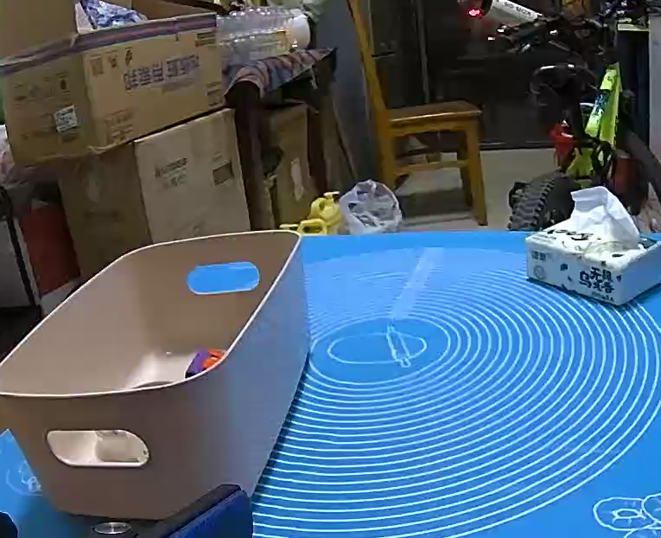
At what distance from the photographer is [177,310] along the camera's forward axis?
0.676m

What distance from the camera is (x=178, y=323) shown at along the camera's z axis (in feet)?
2.228

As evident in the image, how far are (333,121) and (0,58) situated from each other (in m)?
1.381

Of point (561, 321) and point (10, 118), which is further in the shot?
point (10, 118)

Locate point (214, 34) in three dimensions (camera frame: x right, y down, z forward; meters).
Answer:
(-0.296, -0.561, 1.471)

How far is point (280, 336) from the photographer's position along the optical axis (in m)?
0.512

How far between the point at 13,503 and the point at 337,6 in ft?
7.112

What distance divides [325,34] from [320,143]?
0.443 meters

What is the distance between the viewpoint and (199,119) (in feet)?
4.718

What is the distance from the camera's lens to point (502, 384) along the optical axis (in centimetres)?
52.8

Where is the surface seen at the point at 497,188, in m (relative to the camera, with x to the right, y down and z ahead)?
(0.735, -0.369, 2.814)

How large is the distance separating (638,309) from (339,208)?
162.8cm

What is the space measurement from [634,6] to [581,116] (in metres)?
0.551

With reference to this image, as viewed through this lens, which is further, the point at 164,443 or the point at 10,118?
the point at 10,118

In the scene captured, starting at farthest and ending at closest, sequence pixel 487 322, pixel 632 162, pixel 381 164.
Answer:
pixel 381 164, pixel 632 162, pixel 487 322

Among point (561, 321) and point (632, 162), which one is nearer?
point (561, 321)

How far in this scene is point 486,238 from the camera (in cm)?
87.9

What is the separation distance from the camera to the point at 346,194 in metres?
2.299

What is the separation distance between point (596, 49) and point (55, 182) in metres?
1.349

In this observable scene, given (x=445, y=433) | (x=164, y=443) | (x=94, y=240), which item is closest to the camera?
(x=164, y=443)

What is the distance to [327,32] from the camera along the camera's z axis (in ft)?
7.625

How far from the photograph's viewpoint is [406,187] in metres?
2.975

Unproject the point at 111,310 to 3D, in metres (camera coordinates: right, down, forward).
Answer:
(-0.221, 0.036, 0.620)
